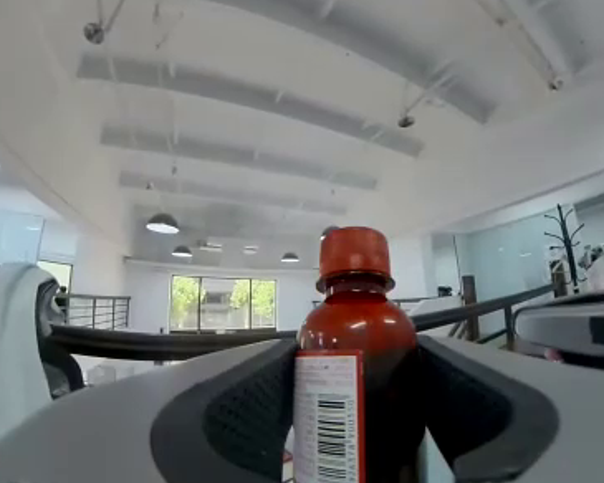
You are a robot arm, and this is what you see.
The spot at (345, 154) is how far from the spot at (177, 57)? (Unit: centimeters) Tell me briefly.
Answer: The vector from the spot at (177, 57) to the spot at (345, 154) has a length of 337.3cm.
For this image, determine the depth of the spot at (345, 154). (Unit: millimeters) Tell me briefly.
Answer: Measured from the camera, the spot at (345, 154) is 4833mm away.
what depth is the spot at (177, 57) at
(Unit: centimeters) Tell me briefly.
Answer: In this image, the depth of the spot at (177, 57) is roughly 266.7cm.
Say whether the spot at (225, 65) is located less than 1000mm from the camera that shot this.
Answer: No.
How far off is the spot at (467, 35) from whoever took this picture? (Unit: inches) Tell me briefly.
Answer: The spot at (467, 35) has a depth from the camera of 72.8in.
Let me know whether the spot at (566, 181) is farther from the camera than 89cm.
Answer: Yes.
